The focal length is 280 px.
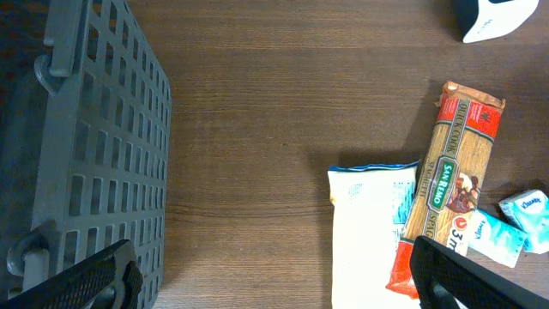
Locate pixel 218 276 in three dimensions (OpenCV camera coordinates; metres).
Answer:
(-0.084, 0.174, 0.399)

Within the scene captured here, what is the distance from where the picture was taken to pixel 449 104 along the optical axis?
413mm

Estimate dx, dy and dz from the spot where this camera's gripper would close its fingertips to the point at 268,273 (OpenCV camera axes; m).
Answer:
(-0.010, 0.135, 0.304)

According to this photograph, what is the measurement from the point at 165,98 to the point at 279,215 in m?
0.239

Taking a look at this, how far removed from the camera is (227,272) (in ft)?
1.311

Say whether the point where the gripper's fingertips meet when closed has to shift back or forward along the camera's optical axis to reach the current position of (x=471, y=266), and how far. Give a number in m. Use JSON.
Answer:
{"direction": "back", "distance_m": 0.021}

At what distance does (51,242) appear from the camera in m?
0.161

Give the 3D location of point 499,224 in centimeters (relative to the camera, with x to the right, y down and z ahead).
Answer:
(30.5, 9.4, 37.7)

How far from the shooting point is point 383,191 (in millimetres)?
385

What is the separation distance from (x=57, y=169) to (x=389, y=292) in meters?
0.391

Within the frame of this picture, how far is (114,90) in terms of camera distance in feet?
0.786

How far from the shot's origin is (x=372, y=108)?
44.1 centimetres

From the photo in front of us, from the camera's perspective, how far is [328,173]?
389 mm

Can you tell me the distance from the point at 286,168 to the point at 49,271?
0.308 meters

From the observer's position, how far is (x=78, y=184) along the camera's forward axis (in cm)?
19.2

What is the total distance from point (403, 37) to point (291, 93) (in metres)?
0.213

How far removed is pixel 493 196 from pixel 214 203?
42.1cm

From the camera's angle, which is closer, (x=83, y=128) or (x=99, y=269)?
(x=99, y=269)

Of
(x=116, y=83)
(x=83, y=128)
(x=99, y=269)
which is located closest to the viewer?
(x=99, y=269)

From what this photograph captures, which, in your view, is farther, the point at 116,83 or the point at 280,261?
the point at 280,261

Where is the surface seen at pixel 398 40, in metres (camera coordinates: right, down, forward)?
(0.203, -0.191, 0.461)

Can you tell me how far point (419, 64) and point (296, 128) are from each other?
0.229 m

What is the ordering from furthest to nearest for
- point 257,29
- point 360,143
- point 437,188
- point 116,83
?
1. point 257,29
2. point 360,143
3. point 437,188
4. point 116,83

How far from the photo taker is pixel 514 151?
42.6 centimetres

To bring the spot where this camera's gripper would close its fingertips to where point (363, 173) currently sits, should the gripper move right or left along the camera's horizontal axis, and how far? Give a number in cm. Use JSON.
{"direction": "right", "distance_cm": 12.1}

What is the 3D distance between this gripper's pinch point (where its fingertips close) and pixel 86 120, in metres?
0.179

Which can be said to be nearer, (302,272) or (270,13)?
(302,272)
